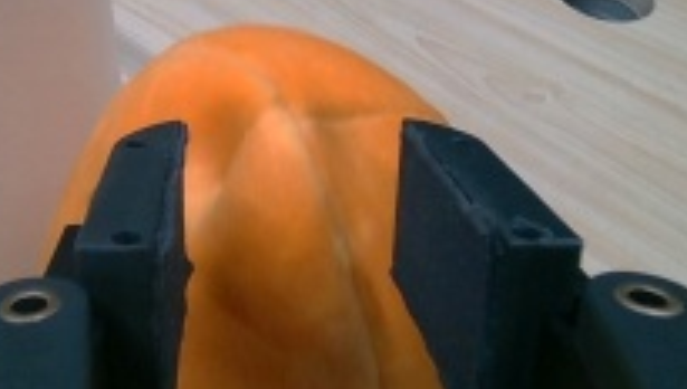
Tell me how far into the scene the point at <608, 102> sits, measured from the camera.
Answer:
34.5 cm
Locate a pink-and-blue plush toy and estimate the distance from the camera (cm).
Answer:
I can't tell, because I don't see any pink-and-blue plush toy.
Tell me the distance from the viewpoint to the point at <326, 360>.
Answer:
10.5 cm
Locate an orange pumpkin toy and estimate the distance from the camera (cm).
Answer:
<283, 280>, 10.4 cm
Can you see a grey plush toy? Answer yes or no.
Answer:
no
